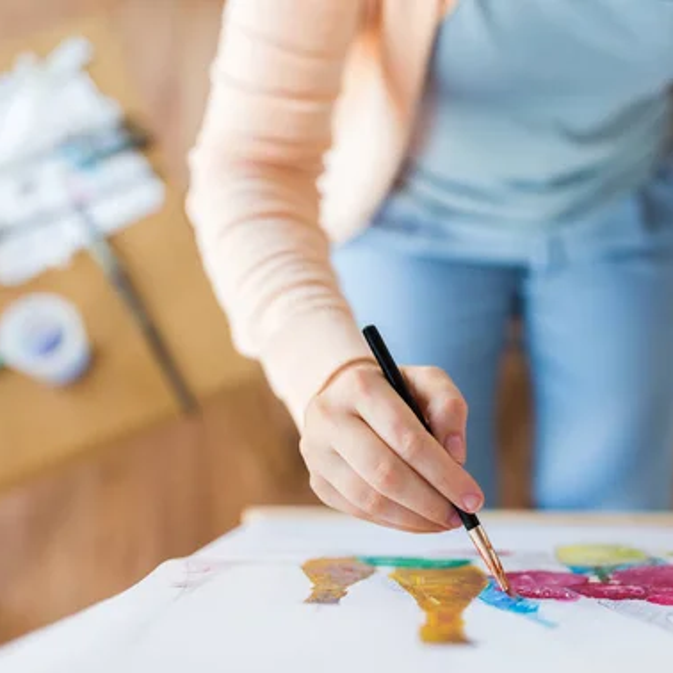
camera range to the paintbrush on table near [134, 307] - 1.178 m
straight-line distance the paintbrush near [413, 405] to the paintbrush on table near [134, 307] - 0.516 m
